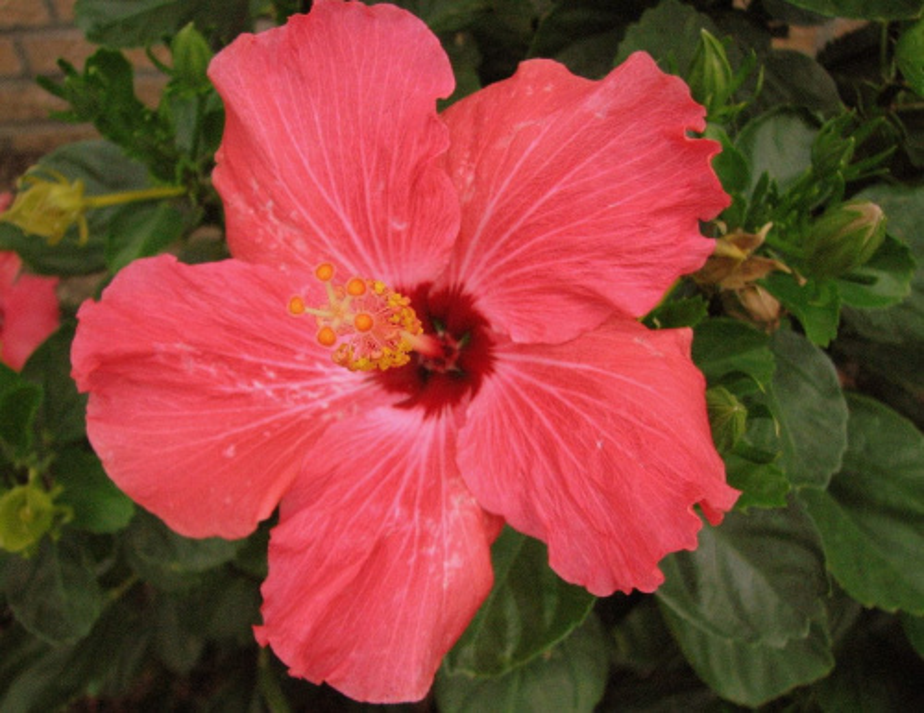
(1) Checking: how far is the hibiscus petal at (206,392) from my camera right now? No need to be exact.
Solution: around 26 centimetres
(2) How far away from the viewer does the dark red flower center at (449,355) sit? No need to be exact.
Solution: around 28 centimetres
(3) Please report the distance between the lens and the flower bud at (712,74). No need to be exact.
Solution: around 28 centimetres
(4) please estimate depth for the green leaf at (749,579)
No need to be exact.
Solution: around 32 centimetres
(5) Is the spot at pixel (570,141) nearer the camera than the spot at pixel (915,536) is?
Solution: yes
